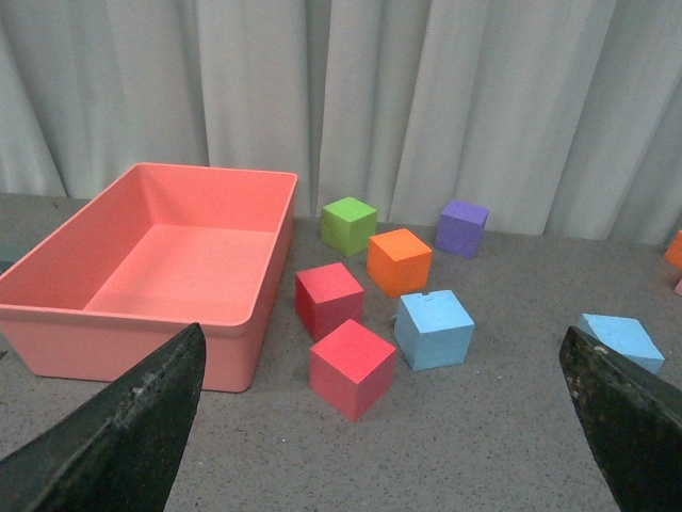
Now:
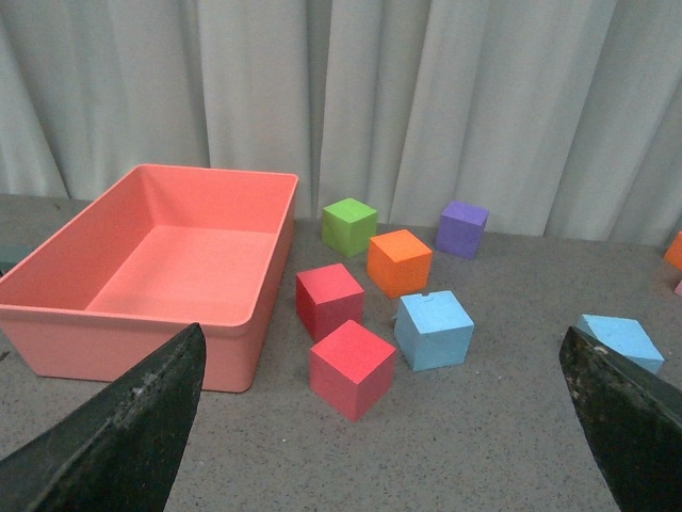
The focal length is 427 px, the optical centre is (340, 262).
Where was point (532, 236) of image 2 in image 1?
[532, 235]
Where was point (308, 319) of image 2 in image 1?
[308, 318]
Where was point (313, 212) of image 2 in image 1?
[313, 211]
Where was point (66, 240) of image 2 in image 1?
[64, 239]
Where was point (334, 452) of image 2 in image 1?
[333, 452]
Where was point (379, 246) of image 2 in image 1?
[379, 246]
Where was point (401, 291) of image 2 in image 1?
[401, 290]
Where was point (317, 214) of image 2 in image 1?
[316, 213]
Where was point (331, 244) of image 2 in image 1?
[331, 243]
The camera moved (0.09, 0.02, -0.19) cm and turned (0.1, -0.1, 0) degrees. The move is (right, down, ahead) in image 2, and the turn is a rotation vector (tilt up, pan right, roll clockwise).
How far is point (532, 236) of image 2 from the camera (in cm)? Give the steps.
Match in image 1: (532, 235)
Lens distortion: small
Corrected for the turn = (532, 235) rotated by (-0.1, 0.1, 0) degrees = (533, 236)
Disparity in x = 533 − 532 = 1 px, too small to triangulate
Depth by eye ≈ 73.4 cm
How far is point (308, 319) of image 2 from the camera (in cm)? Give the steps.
Match in image 1: (308, 318)
Lens distortion: small
Corrected for the turn = (308, 318) rotated by (-0.1, 0.1, 0) degrees = (309, 319)
Disparity in x = 309 − 308 = 1 px, too small to triangulate
Depth by eye ≈ 49.1 cm
